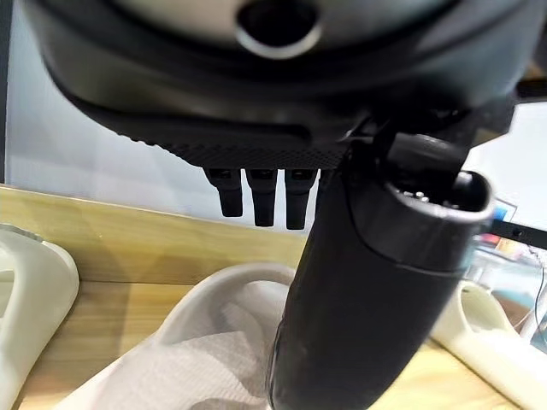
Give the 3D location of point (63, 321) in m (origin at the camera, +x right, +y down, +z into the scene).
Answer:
(-0.152, 0.073, 0.179)

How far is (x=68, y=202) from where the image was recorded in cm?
22.1

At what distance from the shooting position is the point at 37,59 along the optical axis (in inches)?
8.43

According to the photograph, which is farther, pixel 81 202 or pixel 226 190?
pixel 81 202

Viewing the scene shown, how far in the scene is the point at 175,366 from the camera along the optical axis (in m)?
0.120

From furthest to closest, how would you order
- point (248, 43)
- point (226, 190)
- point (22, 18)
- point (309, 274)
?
point (22, 18)
point (226, 190)
point (309, 274)
point (248, 43)

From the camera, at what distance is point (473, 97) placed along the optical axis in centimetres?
4.9

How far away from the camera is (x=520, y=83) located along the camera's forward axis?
0.220 feet

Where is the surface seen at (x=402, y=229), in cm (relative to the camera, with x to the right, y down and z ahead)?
(2.2, 0.3, 4.8)

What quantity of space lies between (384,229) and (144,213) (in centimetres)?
24.9

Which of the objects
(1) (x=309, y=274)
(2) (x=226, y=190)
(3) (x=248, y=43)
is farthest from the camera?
(2) (x=226, y=190)

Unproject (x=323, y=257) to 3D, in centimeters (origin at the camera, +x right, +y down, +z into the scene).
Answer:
(0.9, 1.0, 6.3)

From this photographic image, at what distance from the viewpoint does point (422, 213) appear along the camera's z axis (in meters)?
0.046

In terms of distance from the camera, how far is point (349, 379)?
6.9cm

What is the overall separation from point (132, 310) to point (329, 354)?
199mm

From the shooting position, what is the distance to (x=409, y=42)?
41 millimetres

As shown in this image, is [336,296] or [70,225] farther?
[70,225]

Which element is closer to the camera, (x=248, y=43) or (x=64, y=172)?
(x=248, y=43)

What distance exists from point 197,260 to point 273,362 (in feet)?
0.665

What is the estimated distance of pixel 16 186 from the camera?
9.20 inches

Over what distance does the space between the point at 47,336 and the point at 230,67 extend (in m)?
0.186

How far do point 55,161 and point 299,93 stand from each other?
0.289m

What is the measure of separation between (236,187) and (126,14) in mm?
105
